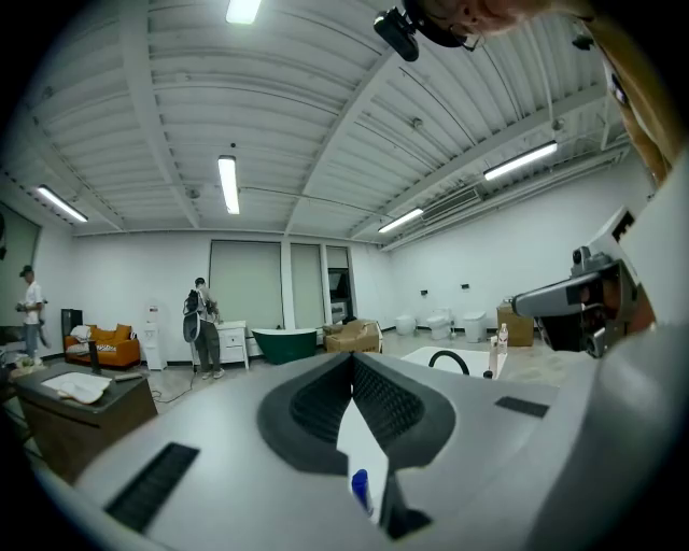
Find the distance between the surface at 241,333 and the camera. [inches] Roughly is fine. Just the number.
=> 97
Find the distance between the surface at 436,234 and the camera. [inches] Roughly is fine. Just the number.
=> 149
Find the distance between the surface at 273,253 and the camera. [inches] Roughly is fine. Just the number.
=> 140
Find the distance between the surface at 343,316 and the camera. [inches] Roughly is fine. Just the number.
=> 168
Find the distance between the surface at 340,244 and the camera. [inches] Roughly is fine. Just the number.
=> 173
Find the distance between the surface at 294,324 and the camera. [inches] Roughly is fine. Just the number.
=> 135
